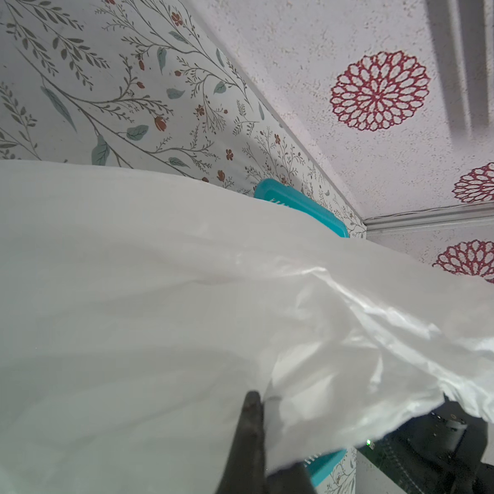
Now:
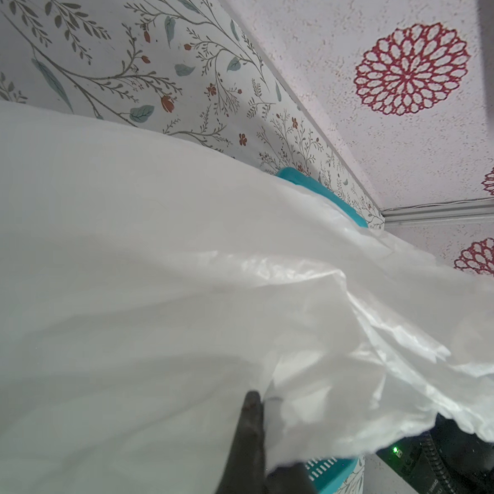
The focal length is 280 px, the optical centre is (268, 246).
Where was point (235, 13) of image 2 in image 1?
[220, 42]
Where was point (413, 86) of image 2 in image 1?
[383, 105]
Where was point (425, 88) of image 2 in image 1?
[393, 106]
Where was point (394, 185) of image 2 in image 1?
[373, 195]
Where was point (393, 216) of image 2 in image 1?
[374, 224]
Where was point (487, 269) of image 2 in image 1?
[461, 271]
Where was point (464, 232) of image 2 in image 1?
[440, 238]
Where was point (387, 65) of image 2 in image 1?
[358, 87]
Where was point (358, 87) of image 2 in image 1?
[334, 106]
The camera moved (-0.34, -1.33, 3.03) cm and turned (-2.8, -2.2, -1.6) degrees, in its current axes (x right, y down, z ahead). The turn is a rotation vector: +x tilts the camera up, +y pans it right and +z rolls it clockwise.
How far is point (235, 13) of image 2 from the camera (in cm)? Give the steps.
In image 1: (220, 42)
Lens distortion: small, but non-square pixels can throw off triangulation
Depth by eye ~ 39.0 cm
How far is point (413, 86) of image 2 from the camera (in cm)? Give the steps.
In image 1: (383, 105)
Lens distortion: small, but non-square pixels can throw off triangulation
Depth by eye ~ 48.4 cm
